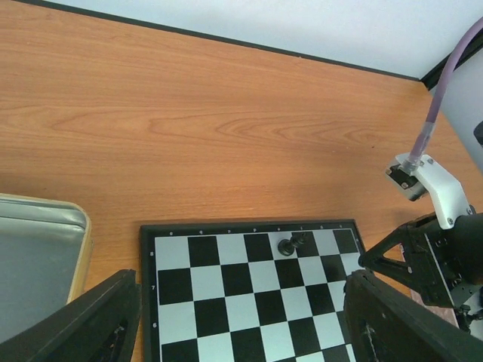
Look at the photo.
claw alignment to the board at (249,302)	right by 1 cm, then down by 16 cm
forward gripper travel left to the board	15 cm
